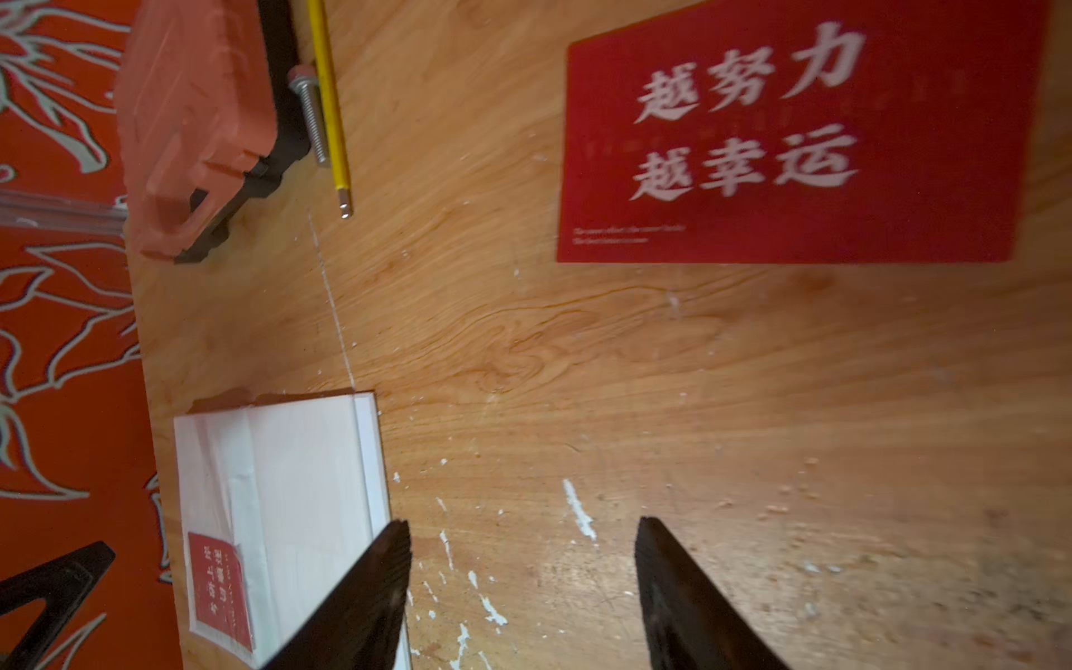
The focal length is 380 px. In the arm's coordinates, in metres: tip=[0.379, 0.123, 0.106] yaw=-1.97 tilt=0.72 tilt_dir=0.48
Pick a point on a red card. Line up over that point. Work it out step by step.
Red card: pixel (779, 131)
Where the gripper would land: (639, 444)
Offset right in the image ≈ 0.051 m
Offset up in the image ≈ 0.117 m
Image right, in the arm's axes = (cos(yaw), sin(yaw)) = (cos(-1.97), sin(-1.97)) = (-0.389, -0.921)
Image up, in the arm's axes = (-sin(yaw), cos(yaw)) = (0.921, -0.389)
Move = offset right * image right + offset up * image up = 0.051 * (-0.389, -0.921) + 0.117 * (0.921, -0.389) = (0.088, -0.092) m
Goal = tip + move = (0.379, 0.123) + (0.088, -0.092) = (0.467, 0.031) m
Distance to move = sqrt(0.088^2 + (-0.092)^2) = 0.127 m
Lined up before the move (within 0.02 m)? 0.127 >= 0.02, so no
